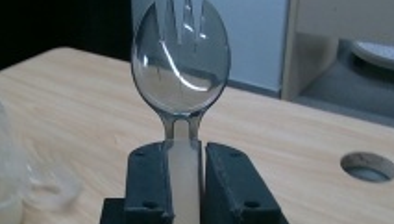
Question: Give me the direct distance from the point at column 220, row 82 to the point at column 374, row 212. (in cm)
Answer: 24.7 centimeters

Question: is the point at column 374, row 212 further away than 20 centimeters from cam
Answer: yes

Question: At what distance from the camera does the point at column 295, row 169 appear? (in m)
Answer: 0.394 meters

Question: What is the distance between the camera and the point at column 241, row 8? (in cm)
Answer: 163.2 centimeters

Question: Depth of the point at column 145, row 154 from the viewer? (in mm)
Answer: 105 millimeters

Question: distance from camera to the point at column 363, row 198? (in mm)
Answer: 354 millimeters

